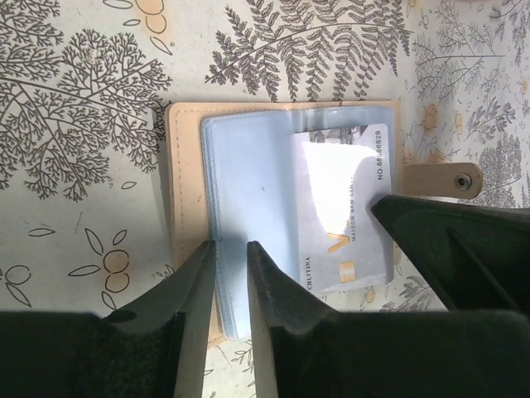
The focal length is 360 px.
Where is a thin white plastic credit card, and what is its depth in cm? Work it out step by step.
Location: (343, 169)
Opposite edges: (340, 129), (349, 288)
Span in the image = √((349 − 340)² + (288 − 129)²) = 159 px
Physical span ≈ 8.3 cm
Distance from the camera = focal length × physical span / span in the image = 360 × 8.3 / 159 = 18.8 cm
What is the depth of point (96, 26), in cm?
11.9
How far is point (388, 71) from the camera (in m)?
0.217
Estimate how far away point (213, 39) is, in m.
0.145
